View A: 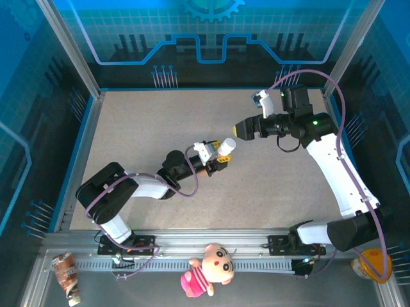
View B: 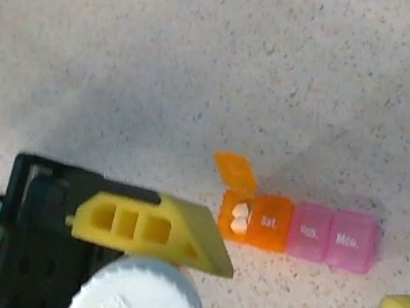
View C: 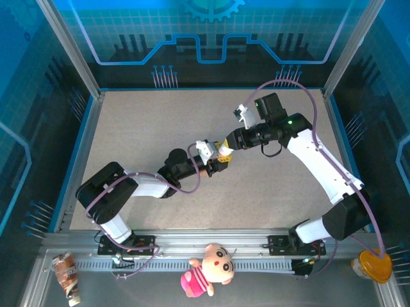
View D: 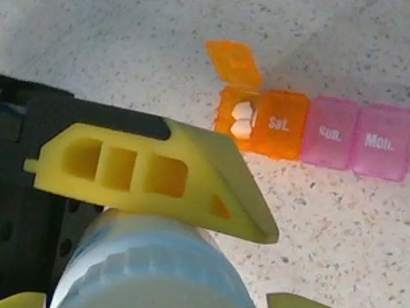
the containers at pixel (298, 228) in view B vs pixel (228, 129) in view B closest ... containers at pixel (298, 228) in view B
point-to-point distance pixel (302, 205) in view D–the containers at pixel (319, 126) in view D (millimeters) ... 53
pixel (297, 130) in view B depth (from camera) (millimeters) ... 438
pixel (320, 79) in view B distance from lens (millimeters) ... 445
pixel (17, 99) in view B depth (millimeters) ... 597
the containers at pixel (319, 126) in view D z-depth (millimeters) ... 308
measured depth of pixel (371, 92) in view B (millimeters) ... 422
